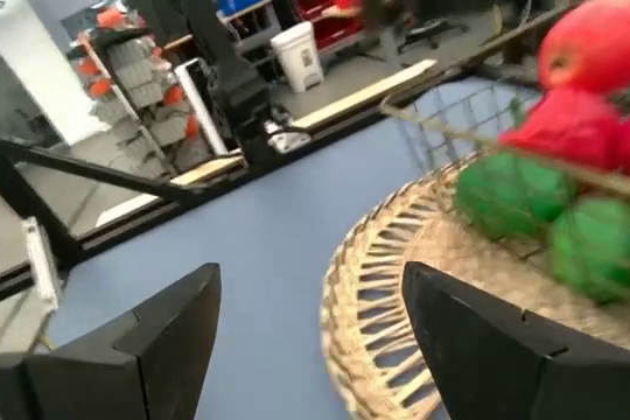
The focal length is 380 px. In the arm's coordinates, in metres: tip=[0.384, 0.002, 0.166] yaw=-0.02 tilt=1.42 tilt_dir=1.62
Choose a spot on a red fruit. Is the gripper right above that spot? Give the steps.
Red fruit: pixel (569, 132)
Spot straight below the gripper: below the picture
Error right in the picture ≈ 0.176 m
Error up in the picture ≈ 0.172 m
Picture right, in the arm's axes = (cos(yaw), sin(yaw)) = (cos(-0.02), sin(-0.02)) = (1.000, -0.020)
Picture up, in the arm's axes = (-sin(yaw), cos(yaw)) = (0.020, 1.000)
Move = error right * picture right + error up * picture up = 0.176 * (1.000, -0.020) + 0.172 * (0.020, 1.000) = (0.179, 0.168) m
Goal = tip + move = (0.384, 0.002) + (0.179, 0.168) = (0.563, 0.170) m
Length of the move = sqrt(0.179^2 + 0.168^2) = 0.245 m
Lined up (within 0.02 m)? 0.245 >= 0.02, so no
